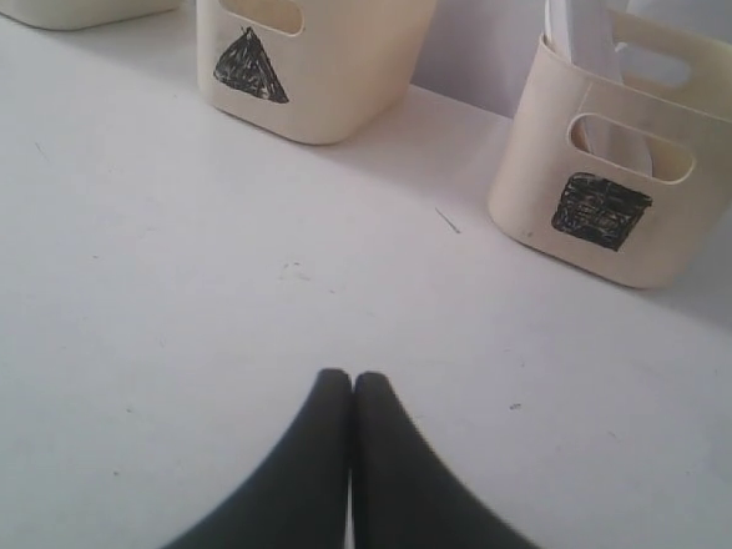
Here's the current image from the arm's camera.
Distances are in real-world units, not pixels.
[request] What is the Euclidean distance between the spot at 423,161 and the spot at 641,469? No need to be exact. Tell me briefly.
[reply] Estimated: 0.33 metres.
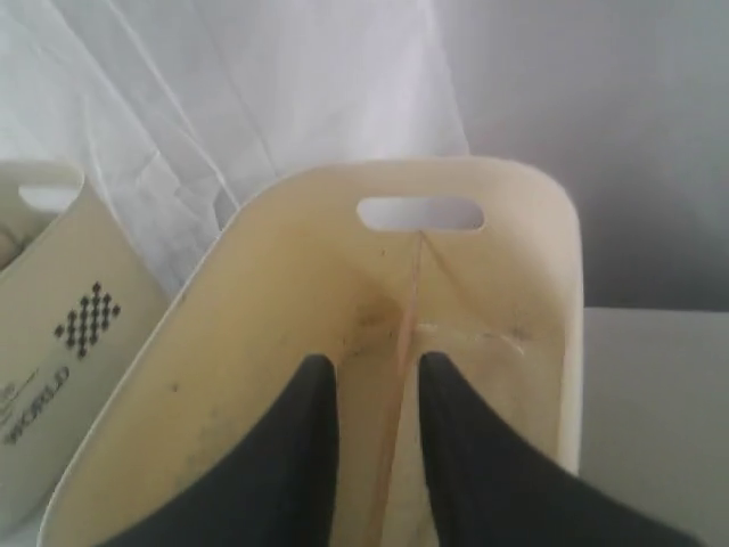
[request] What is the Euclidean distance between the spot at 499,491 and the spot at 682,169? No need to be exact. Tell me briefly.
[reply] Estimated: 0.35 metres.
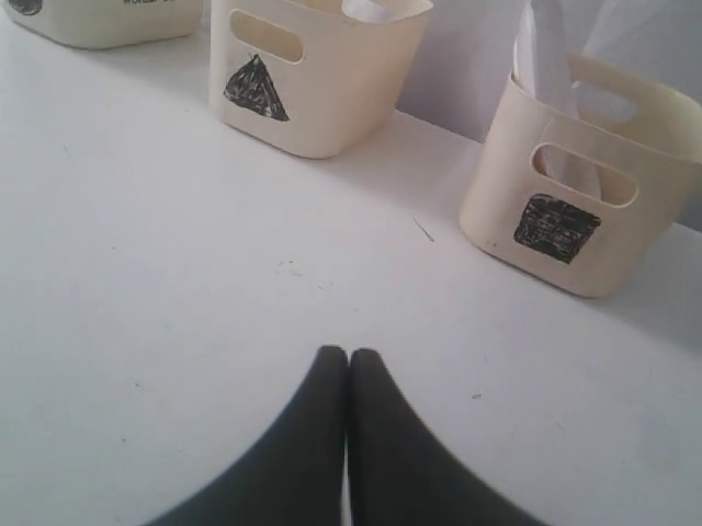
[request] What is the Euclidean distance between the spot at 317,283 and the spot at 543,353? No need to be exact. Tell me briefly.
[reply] Estimated: 0.18 metres.
